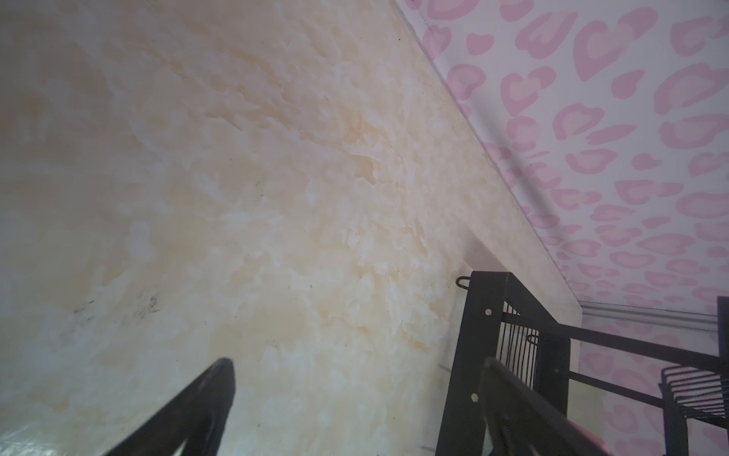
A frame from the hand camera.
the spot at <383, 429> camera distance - 11.2 inches.
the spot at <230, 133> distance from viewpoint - 8.4 inches.
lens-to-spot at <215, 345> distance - 7.7 inches.
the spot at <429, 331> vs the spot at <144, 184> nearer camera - The spot at <144, 184>.
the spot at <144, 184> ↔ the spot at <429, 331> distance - 13.3 inches.
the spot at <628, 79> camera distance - 13.5 inches.
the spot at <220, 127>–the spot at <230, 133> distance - 0.3 inches.
